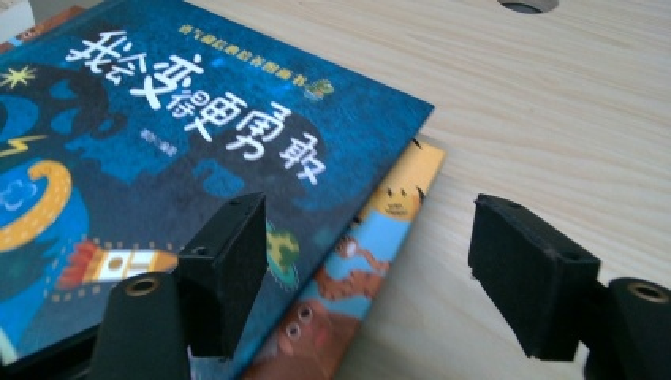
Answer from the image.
(1) Quick one: depth of point [442, 129]?
Solution: 206mm.
(2) Quick one: depth of point [68, 91]?
Solution: 172mm.
(3) Quick one: depth of point [56, 117]?
Solution: 162mm.
(4) Quick one: depth of point [624, 159]?
Solution: 189mm.
